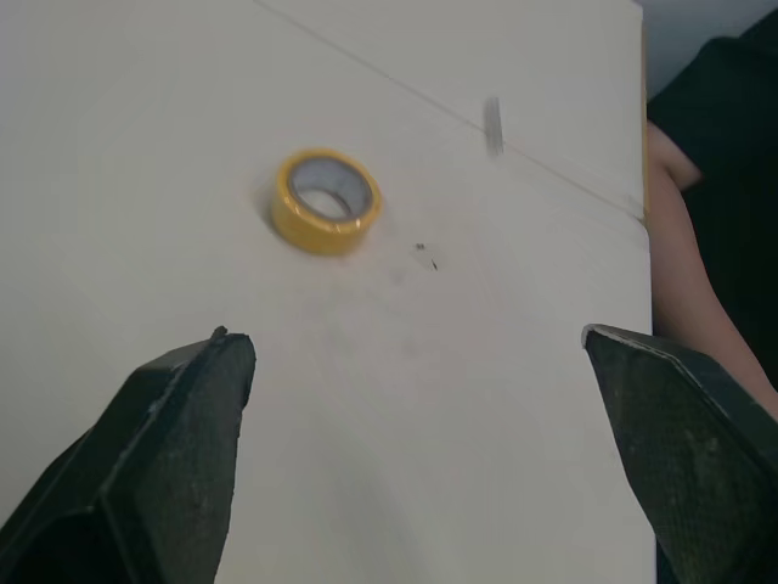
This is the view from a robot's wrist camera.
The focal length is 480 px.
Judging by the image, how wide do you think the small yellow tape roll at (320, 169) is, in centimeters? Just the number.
4.3
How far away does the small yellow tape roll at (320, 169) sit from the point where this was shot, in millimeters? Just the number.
214
